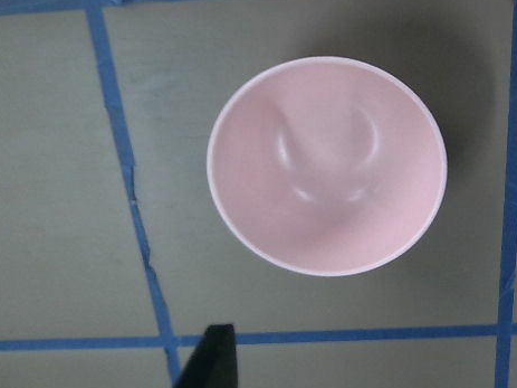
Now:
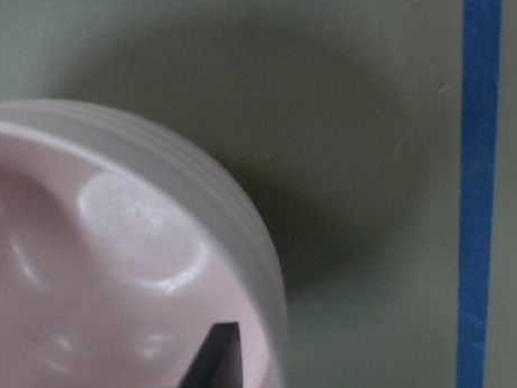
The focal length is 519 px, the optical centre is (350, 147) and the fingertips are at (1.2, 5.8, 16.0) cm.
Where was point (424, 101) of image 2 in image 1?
[493, 61]
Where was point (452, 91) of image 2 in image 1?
[506, 55]
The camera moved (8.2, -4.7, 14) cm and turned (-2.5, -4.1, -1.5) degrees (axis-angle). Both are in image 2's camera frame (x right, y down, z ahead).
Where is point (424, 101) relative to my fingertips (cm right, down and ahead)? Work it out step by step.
Same point in image 1: (493, 61)
Lens distortion: small
Without the rotation = (493, 61) rotated by (2.5, 4.1, 1.5) degrees = (538, 40)
Parallax in x = 538 - 424 = 114 px
Pixels from centre = 538 - 350 = 188 px
Depth = (focal length * move right - pixels from centre * move ahead) / parallax = (519 * 8.2 - 188 * 14) / 114 = (4255.8 - 2632) / 114 = 1623.8 / 114 = 14.2 cm
Right of the camera = (x - centre x) * depth / focal length = (424 - 350) * 14.2 / 519 = 2.0 cm
Down from the camera = (y - centre y) * depth / focal length = (101 - 147) * 14.2 / 519 = -1.3 cm
Offset = (right, down, depth) - fingertips = (2.0, -1.3, 14.2) - (1.2, 5.8, 16.0) = (0.8, -7.1, -1.8) cm
Would closing now pinch that exact spot? no
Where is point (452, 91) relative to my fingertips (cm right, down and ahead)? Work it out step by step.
Same point in image 1: (506, 55)
Lens distortion: small
Without the rotation = (506, 55) rotated by (2.5, 4.1, 1.5) degrees = (552, 34)
Parallax in x = 552 - 452 = 100 px
Pixels from centre = 552 - 350 = 202 px
Depth = (focal length * move right - pixels from centre * move ahead) / parallax = (519 * 8.2 - 202 * 14) / 100 = (4255.8 - 2828) / 100 = 1427.8 / 100 = 14.3 cm
Right of the camera = (x - centre x) * depth / focal length = (452 - 350) * 14.3 / 519 = 2.8 cm
Down from the camera = (y - centre y) * depth / focal length = (91 - 147) * 14.3 / 519 = -1.5 cm
Offset = (right, down, depth) - fingertips = (2.8, -1.5, 14.3) - (1.2, 5.8, 16.0) = (1.6, -7.3, -1.7) cm
Would closing now pinch that exact spot? no
